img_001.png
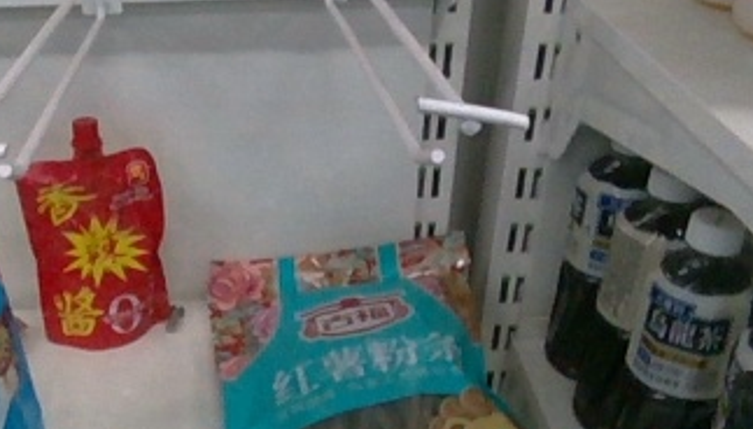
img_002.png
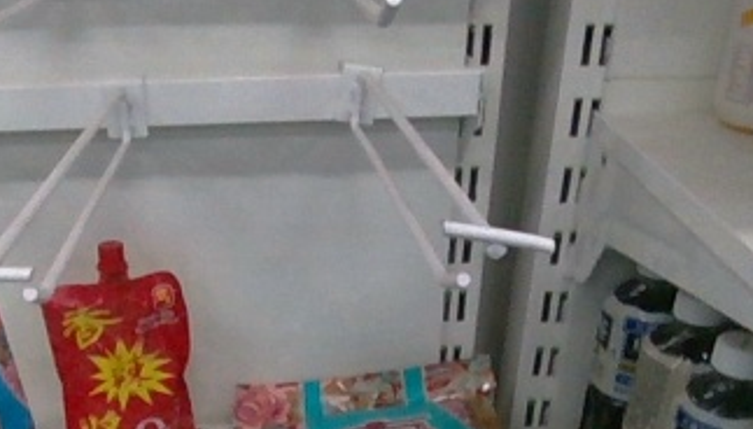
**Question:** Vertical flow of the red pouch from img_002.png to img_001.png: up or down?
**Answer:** up

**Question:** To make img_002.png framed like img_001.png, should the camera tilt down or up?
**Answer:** down

